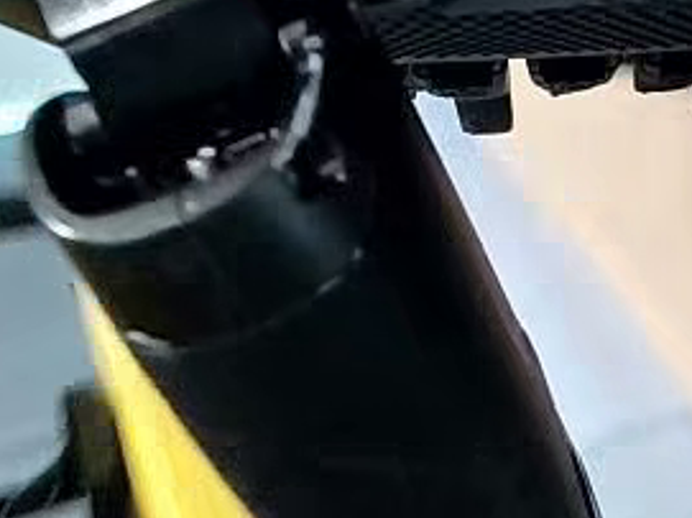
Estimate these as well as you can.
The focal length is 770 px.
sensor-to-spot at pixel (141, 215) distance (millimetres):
59
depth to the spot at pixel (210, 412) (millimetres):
67
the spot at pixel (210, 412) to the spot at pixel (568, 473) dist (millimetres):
39
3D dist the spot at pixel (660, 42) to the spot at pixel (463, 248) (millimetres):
31
